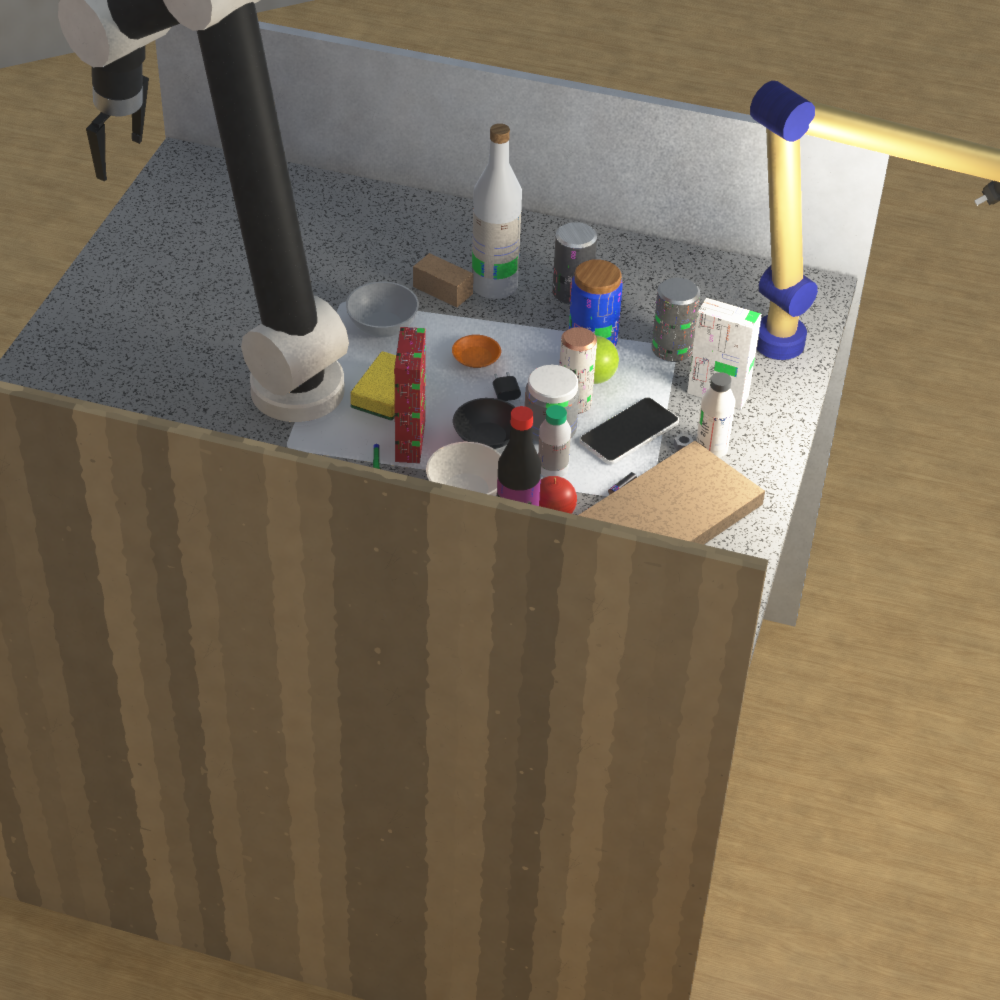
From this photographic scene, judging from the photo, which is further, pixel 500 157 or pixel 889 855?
pixel 889 855

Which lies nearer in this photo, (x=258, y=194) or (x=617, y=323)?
(x=258, y=194)

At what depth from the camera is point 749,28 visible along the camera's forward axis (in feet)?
18.075

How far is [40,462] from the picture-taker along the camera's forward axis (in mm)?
2617

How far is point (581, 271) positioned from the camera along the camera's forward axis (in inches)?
120.77

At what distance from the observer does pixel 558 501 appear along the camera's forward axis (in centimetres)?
283.1

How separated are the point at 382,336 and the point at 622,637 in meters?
0.825

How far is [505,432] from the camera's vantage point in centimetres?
299.9

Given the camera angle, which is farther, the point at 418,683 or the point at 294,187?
the point at 294,187

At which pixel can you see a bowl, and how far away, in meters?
(465, 467), 2.934 meters

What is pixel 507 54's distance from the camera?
5379 millimetres

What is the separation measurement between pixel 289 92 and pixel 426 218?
32.2 centimetres

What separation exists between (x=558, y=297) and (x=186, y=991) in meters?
1.299

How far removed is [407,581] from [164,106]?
4.345ft

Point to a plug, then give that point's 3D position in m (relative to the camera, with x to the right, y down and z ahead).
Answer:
(506, 387), at (0.010, -0.172, 3.045)

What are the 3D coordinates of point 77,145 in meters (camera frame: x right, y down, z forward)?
(-1.063, -0.892, 5.019)

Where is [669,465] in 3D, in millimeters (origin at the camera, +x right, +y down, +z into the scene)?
(248, -51, 2923)

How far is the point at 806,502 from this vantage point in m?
3.696

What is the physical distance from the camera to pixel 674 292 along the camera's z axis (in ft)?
10.048
